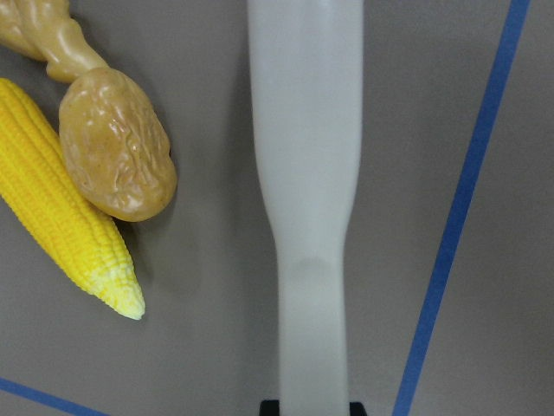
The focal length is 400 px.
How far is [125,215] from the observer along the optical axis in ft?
0.822

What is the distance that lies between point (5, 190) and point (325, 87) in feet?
0.748

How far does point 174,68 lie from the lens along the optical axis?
26.9 centimetres

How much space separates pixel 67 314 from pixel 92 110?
0.543ft

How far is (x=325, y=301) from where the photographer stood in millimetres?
146

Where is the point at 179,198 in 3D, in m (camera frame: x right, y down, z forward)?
(-0.069, -0.006, 0.279)

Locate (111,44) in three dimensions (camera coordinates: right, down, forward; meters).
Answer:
(-0.115, -0.112, 0.275)

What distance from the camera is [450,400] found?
0.263 m

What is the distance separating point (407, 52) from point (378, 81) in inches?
0.92

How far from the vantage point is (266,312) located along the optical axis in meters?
0.277

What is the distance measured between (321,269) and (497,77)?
0.175 meters

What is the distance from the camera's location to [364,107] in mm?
250

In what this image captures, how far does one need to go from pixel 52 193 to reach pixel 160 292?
0.098m

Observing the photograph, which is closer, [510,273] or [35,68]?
[510,273]

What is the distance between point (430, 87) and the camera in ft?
0.794

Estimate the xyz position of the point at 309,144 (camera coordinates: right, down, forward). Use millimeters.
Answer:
(11, -21, 137)

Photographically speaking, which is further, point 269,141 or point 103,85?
point 103,85

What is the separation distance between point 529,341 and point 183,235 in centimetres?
23.5

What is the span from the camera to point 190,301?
28.6cm

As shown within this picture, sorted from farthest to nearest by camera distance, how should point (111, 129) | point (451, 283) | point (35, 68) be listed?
point (35, 68) → point (451, 283) → point (111, 129)

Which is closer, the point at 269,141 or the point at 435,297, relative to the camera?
the point at 269,141

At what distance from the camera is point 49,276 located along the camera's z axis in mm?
305

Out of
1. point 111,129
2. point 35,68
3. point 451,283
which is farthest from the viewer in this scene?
point 35,68
